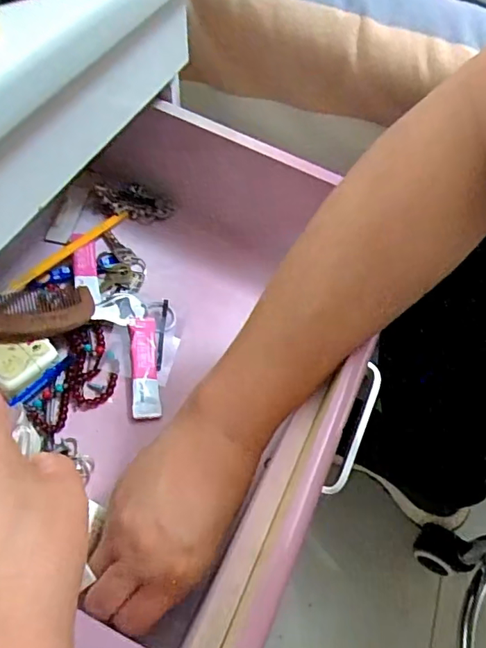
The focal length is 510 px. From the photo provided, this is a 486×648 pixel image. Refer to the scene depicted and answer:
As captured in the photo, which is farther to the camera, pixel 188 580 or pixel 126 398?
pixel 126 398

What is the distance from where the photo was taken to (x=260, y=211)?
441mm

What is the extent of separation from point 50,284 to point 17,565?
1.020ft

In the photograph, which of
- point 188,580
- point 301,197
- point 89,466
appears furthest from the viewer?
point 301,197

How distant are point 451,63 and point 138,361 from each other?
0.319 meters

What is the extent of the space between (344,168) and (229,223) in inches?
4.54

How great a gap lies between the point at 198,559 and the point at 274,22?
36.9cm

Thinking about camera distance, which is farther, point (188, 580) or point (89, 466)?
point (89, 466)

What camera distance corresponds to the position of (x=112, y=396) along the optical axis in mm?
380

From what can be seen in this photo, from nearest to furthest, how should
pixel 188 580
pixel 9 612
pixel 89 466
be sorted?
pixel 9 612 → pixel 188 580 → pixel 89 466

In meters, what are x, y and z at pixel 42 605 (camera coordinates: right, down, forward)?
(-0.055, 0.078, 0.141)

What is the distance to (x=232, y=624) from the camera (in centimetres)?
23.4

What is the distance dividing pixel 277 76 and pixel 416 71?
0.345ft

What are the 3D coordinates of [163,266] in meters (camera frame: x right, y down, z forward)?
(-0.071, -0.051, 0.452)

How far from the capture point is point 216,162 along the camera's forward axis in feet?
1.388

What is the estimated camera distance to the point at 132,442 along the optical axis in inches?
14.53

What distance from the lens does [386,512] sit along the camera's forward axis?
2.207 ft

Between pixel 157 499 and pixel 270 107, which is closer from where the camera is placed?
pixel 157 499

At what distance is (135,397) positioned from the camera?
377 mm

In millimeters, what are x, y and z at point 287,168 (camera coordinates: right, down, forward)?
(35, -123, 402)

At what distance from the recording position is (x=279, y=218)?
438mm

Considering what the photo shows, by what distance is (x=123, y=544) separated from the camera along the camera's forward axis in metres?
0.276

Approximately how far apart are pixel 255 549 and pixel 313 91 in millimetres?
341
